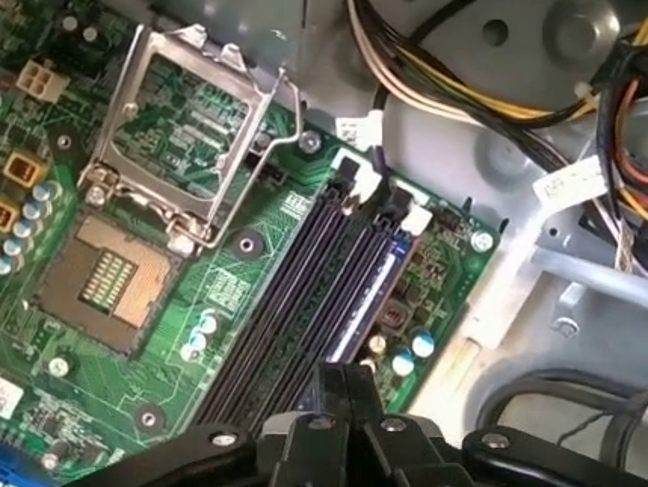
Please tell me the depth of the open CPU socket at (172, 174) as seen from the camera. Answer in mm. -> around 211 millimetres
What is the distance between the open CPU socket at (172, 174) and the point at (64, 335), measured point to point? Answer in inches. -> around 2.8 inches
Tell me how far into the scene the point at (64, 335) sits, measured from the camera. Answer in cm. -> around 21.6 centimetres
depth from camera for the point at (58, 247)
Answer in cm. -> around 21.0 centimetres
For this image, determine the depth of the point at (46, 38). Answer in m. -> around 0.202 metres
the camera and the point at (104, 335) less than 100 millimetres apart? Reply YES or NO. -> NO
